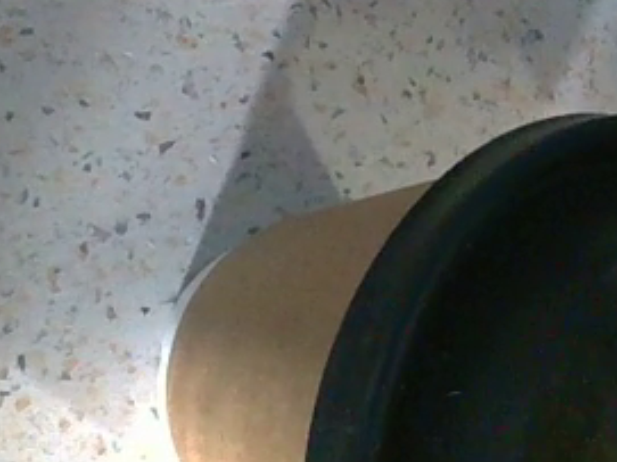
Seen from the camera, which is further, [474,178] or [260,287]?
[260,287]

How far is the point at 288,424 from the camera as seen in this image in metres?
0.111

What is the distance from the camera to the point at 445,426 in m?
0.089

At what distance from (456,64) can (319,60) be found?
0.037 meters

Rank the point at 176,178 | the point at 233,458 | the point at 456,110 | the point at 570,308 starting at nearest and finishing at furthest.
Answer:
the point at 570,308 → the point at 233,458 → the point at 176,178 → the point at 456,110

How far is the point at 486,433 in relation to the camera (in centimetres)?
8.6

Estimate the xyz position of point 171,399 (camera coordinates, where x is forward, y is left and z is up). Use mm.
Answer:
(166, 26, -32)

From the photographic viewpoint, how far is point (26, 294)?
0.161 meters

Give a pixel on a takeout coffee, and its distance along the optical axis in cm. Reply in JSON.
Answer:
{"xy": [276, 378], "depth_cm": 11.9}

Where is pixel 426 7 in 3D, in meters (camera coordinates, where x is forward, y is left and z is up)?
(0.206, -0.027, 0.051)

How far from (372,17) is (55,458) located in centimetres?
11.5

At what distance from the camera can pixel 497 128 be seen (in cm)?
21.7

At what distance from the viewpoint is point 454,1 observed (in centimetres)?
21.0

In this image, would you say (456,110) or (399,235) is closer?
(399,235)

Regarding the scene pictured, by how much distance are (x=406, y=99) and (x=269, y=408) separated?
105mm

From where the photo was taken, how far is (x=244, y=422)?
4.92 inches

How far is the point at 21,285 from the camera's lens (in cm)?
16.0

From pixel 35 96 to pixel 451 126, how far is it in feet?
0.318
